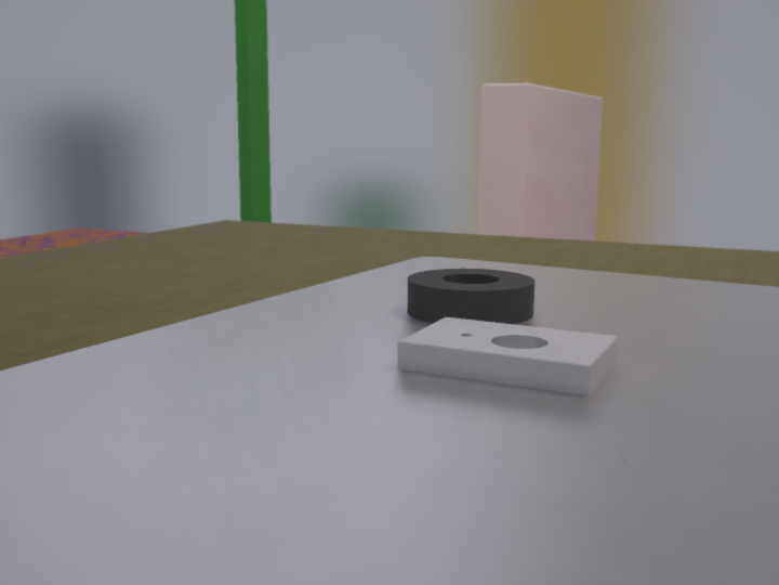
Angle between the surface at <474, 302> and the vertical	0 deg
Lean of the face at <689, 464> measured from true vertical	90 deg
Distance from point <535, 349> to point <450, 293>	9.7 cm
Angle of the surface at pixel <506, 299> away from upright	0 deg
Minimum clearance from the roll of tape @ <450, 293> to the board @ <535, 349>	3.3 cm
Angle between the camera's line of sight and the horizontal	11 deg
